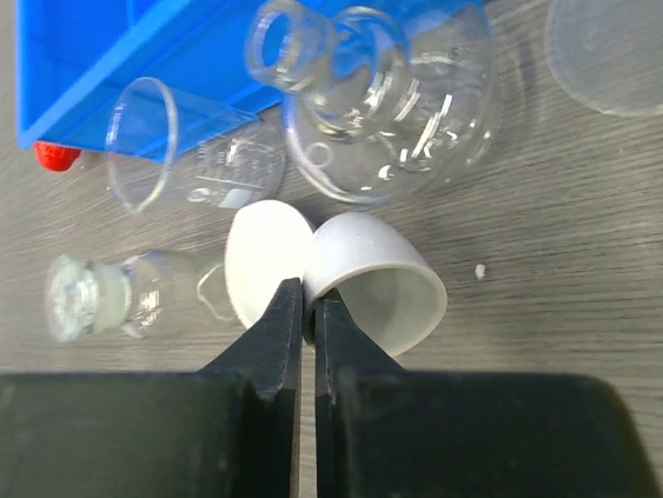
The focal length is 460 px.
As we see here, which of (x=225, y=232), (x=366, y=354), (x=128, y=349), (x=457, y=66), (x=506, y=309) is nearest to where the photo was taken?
(x=366, y=354)

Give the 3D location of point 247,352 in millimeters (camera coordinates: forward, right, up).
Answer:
(90, -16, -20)

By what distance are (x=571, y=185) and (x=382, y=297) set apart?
73 mm

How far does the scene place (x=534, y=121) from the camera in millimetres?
163

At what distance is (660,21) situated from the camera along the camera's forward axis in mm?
141

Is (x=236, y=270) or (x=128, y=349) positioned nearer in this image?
(x=236, y=270)

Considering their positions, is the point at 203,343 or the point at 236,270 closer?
the point at 236,270

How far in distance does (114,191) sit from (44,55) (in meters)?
0.115

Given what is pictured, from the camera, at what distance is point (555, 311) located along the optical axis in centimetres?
15.7

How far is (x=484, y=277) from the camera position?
0.565 feet

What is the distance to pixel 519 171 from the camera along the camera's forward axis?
0.165 m

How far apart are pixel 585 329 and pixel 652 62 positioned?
0.278 ft

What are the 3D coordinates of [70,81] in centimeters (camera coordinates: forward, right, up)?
(26.7, -15.6, 10.0)

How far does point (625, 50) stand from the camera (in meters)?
0.146

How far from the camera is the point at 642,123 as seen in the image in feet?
0.469

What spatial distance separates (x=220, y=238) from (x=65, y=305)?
0.318ft

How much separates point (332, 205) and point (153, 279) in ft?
0.300

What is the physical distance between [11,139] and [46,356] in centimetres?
26.3

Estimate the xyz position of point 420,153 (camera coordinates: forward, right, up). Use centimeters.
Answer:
(14.0, 2.7, 2.9)

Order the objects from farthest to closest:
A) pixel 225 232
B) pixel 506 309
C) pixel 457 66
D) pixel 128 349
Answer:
pixel 128 349
pixel 225 232
pixel 506 309
pixel 457 66

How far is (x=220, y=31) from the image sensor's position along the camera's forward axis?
0.172 m

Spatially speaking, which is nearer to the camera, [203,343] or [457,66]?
[457,66]

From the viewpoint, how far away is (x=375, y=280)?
0.520 ft
